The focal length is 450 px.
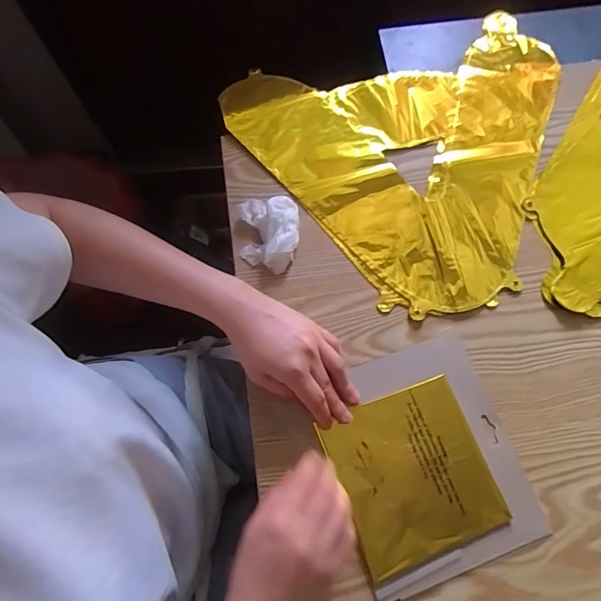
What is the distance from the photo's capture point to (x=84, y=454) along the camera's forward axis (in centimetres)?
26.6

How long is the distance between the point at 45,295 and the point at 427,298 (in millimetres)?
344

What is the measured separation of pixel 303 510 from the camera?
337 mm

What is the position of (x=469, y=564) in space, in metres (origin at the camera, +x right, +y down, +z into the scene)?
(0.145, 0.227, 0.387)

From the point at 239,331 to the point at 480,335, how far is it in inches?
9.45

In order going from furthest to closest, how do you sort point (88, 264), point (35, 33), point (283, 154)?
point (35, 33) → point (283, 154) → point (88, 264)

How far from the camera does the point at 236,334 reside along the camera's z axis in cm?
39.1

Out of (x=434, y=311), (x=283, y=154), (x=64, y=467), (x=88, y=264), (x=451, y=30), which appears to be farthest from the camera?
(x=451, y=30)

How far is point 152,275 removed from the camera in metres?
0.396

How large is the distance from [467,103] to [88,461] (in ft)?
1.744

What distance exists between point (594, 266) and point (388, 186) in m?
0.228

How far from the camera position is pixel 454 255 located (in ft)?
1.547

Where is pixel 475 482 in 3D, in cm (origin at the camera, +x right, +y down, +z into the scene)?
(15.5, 16.2, 40.1)

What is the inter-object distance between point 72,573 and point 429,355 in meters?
0.332

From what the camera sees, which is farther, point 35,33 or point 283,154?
point 35,33

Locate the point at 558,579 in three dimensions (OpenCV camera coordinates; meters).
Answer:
(0.221, 0.239, 0.386)

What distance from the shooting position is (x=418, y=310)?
45.1 centimetres

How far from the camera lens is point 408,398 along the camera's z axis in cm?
42.6

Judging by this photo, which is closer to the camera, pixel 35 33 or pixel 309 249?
pixel 309 249

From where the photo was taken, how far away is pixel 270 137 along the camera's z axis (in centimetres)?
51.3

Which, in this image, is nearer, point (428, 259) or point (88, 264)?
point (88, 264)

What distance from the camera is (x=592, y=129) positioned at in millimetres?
518

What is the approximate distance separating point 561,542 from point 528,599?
0.056m
